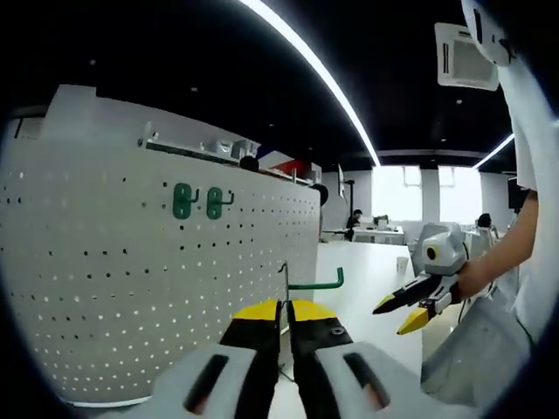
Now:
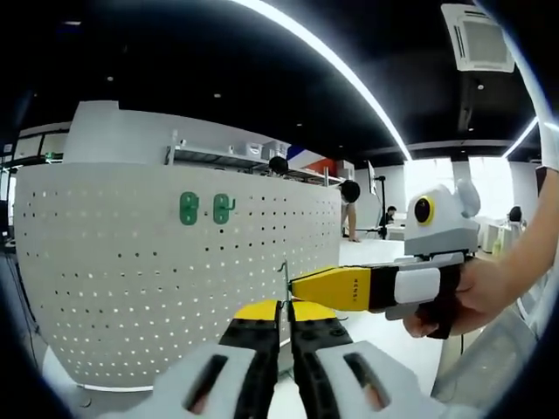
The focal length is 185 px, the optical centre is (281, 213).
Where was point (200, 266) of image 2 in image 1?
[192, 265]
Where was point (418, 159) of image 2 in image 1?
[387, 165]
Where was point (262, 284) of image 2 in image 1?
[250, 282]
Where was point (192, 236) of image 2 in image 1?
[184, 232]
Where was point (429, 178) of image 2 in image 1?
[396, 184]
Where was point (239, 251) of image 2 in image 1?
[230, 249]
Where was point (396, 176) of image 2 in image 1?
[363, 181]
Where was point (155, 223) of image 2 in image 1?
[145, 216]
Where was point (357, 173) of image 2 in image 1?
[325, 176]
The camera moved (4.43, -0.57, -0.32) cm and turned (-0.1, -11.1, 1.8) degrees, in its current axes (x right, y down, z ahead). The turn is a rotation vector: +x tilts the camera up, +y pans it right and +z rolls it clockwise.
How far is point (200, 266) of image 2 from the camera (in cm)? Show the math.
Match in image 1: (192, 265)
Lens distortion: too large to triangulate
Depth ~ 24.1 cm
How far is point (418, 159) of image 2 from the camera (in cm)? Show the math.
Match in image 1: (387, 165)
Lens distortion: too large to triangulate
Depth ~ 422.9 cm
